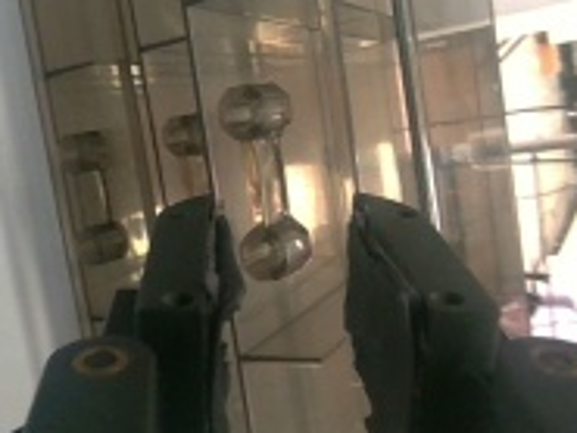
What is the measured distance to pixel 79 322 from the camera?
19.5 centimetres

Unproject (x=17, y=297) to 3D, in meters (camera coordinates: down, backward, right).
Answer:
(0.022, -0.177, -0.073)

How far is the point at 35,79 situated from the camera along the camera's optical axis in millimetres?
185

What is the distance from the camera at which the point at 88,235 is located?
179 millimetres

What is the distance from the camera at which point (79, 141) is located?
17.5cm

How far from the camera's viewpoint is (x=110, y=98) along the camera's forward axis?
0.175m

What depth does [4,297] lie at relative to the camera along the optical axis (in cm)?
17.4

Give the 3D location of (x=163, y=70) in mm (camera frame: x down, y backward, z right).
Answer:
(-36, -164, -31)

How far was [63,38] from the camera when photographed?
0.179 meters

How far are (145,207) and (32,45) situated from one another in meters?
0.057

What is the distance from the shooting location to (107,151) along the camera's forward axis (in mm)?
178
